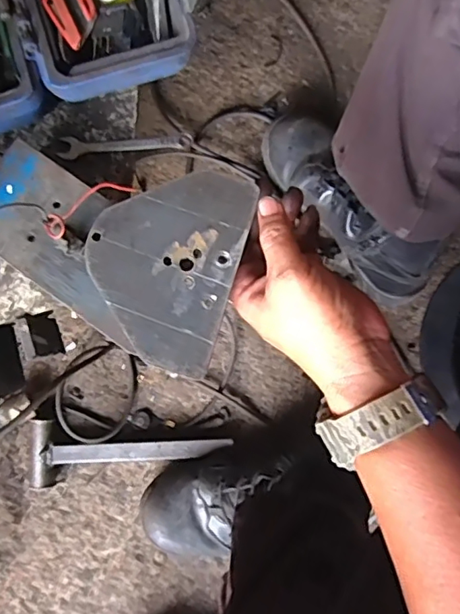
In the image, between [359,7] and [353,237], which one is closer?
[353,237]

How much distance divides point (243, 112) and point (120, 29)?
405 millimetres

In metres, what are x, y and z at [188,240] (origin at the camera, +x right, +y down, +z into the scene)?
(-0.030, -0.047, 0.373)

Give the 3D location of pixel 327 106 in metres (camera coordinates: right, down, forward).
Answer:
(0.140, -0.288, 0.757)

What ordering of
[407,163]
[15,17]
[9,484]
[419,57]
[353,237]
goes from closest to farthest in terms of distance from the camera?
[15,17] → [419,57] → [407,163] → [353,237] → [9,484]

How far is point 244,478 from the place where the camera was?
0.658m

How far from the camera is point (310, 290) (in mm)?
344

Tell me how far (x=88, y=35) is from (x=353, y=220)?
1.268ft

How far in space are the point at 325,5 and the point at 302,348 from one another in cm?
62.1

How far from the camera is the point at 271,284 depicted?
35.8 cm

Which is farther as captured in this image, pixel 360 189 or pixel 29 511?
pixel 29 511

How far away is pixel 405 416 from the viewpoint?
1.099 feet

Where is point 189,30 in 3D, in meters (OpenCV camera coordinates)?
(-0.029, -0.203, 0.370)

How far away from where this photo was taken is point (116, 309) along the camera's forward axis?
367 mm

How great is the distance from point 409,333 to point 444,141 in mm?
328

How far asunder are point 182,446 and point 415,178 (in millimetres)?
422

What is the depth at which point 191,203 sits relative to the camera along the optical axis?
374 millimetres

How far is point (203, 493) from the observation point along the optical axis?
0.673 metres

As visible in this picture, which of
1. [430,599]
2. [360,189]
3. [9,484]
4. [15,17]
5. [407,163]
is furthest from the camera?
[9,484]

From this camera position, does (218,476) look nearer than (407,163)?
No

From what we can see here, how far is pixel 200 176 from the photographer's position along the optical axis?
0.373m

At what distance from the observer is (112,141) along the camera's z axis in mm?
425

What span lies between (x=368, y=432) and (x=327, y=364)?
44mm
